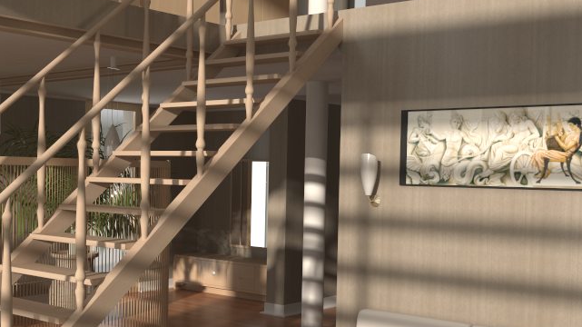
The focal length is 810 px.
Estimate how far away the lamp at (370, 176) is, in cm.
533.6
